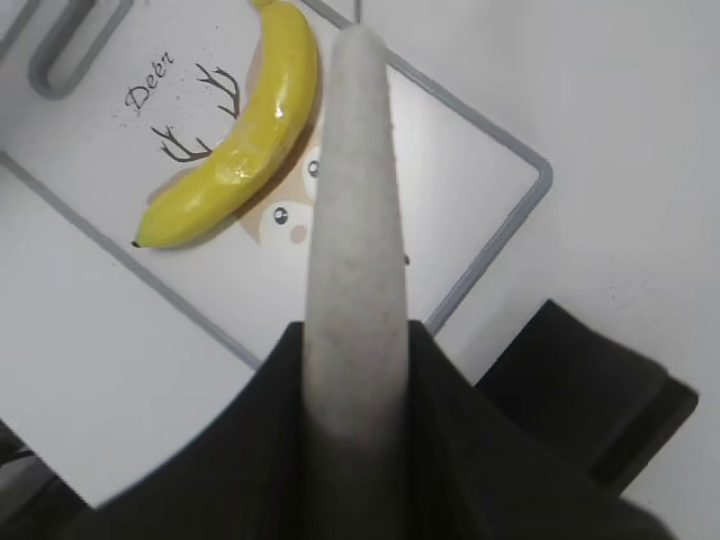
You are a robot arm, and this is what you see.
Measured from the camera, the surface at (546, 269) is 34 cm away.
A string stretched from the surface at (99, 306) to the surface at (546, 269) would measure 31 cm.
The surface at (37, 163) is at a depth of 41 cm.
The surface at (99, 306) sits 40 cm from the camera.
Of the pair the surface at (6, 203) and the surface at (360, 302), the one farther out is the surface at (6, 203).
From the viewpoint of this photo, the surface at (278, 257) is 37 cm away.
